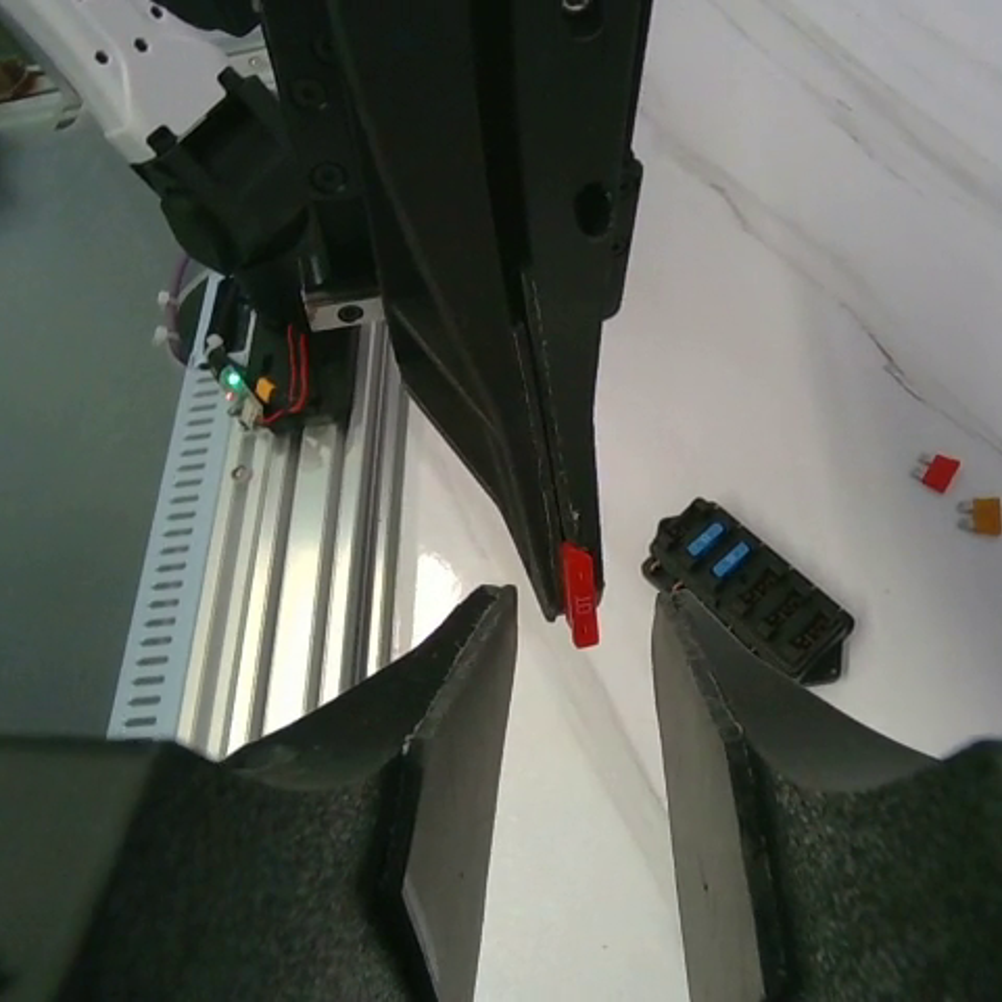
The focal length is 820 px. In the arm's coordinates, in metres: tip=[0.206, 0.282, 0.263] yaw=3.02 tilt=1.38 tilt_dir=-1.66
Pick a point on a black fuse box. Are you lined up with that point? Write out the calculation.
Black fuse box: pixel (706, 554)
Where the gripper would land if lowered vertically: (669, 813)
Offset right in the image: about 0.024 m
Offset up in the image: about 0.111 m
Image right, in the arm's axes = (cos(yaw), sin(yaw)) = (cos(3.02), sin(3.02)) = (-0.993, 0.121)
Image up, in the arm's axes = (-sin(yaw), cos(yaw)) = (-0.121, -0.993)
Move = offset right * image right + offset up * image up = 0.024 * (-0.993, 0.121) + 0.111 * (-0.121, -0.993) = (-0.037, -0.107) m
Target = tip + move = (0.206, 0.282) + (-0.037, -0.107) = (0.169, 0.175) m
Length of the move = sqrt((-0.037)^2 + (-0.107)^2) = 0.113 m
Lined up (within 0.02 m)? 0.113 >= 0.02, so no
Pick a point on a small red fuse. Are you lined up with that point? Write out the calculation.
Small red fuse: pixel (581, 573)
Where the gripper would land if lowered vertically: (669, 813)
Offset right in the image: about 0.000 m
Offset up in the image: about 0.013 m
Image right, in the arm's axes = (cos(yaw), sin(yaw)) = (cos(3.02), sin(3.02)) = (-0.993, 0.121)
Image up, in the arm's axes = (-sin(yaw), cos(yaw)) = (-0.121, -0.993)
Move = offset right * image right + offset up * image up = 0.000 * (-0.993, 0.121) + 0.013 * (-0.121, -0.993) = (-0.002, -0.013) m
Target = tip + move = (0.206, 0.282) + (-0.002, -0.013) = (0.204, 0.269) m
Length of the move = sqrt((-0.002)^2 + (-0.013)^2) = 0.013 m
Lined up (within 0.02 m)? 0.013 < 0.02, so yes
